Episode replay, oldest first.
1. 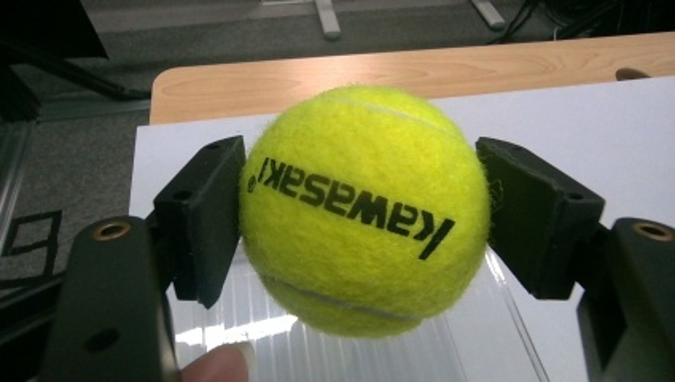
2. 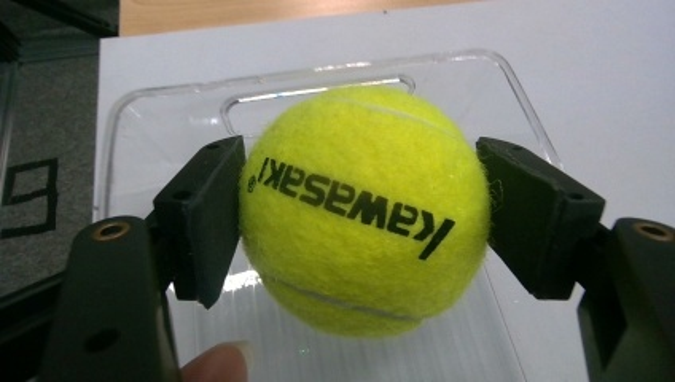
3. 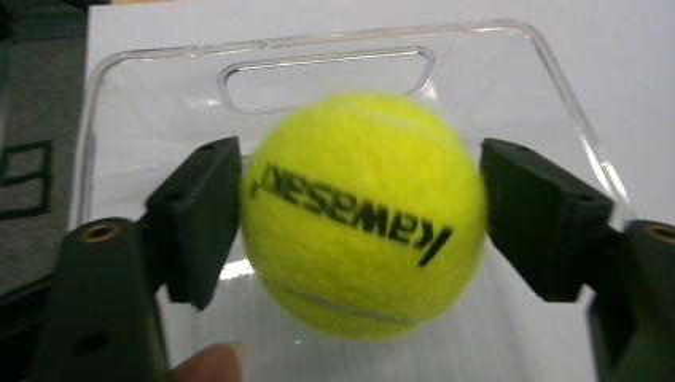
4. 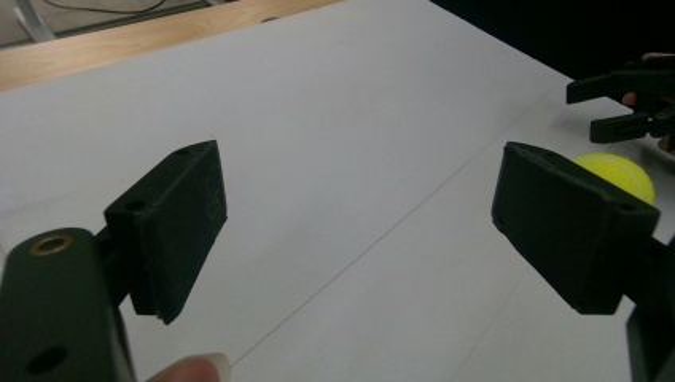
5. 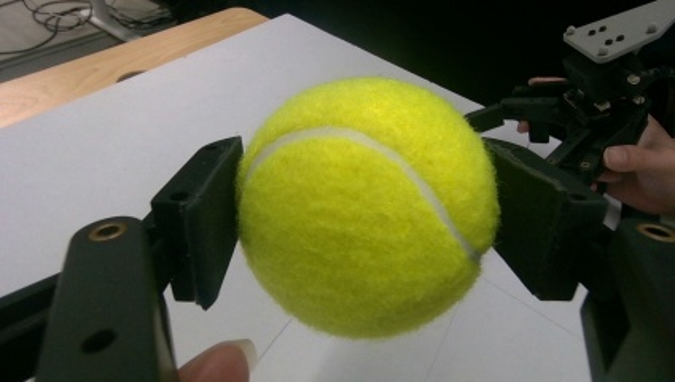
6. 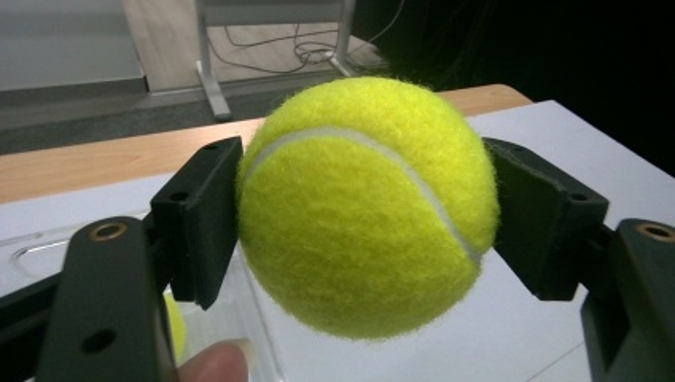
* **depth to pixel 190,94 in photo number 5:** 37.0 centimeters
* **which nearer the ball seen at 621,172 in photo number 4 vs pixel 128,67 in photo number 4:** The ball seen at 621,172 in photo number 4
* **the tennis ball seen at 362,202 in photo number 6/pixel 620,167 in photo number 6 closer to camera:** The tennis ball seen at 362,202 in photo number 6
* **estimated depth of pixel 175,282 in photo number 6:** 8.2 centimeters
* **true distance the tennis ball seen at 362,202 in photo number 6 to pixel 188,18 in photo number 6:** 267.3 centimeters
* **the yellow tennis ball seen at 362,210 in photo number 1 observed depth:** 8.0 centimeters
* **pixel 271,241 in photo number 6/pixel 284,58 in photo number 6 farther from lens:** Pixel 284,58 in photo number 6
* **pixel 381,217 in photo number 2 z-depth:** 8.0 centimeters
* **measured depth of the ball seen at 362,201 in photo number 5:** 7.5 centimeters
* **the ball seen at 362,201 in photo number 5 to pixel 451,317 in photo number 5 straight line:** 21.2 centimeters
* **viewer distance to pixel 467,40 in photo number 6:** 147.7 centimeters
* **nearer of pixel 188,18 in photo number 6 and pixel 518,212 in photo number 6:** Pixel 518,212 in photo number 6
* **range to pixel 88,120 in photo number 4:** 28.2 centimeters
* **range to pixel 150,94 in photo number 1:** 117.9 centimeters
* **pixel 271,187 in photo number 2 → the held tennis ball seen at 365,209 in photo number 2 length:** 2.5 centimeters
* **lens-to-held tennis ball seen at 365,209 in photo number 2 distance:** 8.0 centimeters
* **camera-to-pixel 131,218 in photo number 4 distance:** 6.6 centimeters
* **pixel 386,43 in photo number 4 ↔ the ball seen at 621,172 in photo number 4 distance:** 30.2 centimeters
